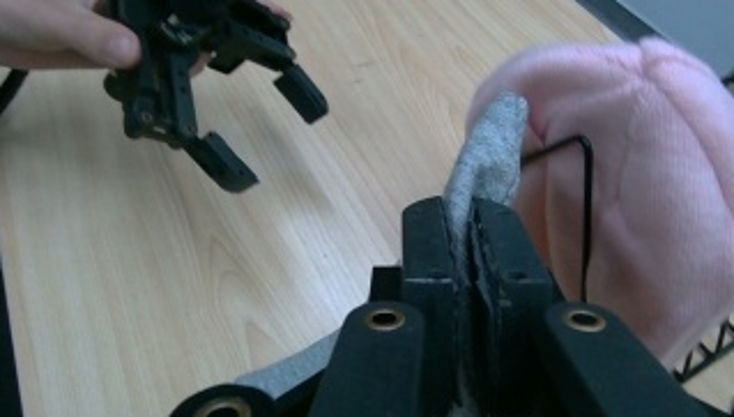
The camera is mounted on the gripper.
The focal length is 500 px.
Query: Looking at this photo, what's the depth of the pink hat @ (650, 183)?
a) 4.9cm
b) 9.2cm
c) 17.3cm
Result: c)
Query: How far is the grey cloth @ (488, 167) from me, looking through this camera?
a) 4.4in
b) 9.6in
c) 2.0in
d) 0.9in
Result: a)
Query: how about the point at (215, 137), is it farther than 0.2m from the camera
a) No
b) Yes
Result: b)
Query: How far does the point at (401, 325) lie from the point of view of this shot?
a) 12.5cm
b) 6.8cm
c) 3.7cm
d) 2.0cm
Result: b)
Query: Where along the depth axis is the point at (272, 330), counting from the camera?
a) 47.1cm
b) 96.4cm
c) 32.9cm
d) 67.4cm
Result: c)
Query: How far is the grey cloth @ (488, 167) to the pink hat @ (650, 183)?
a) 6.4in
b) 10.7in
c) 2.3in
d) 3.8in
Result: d)
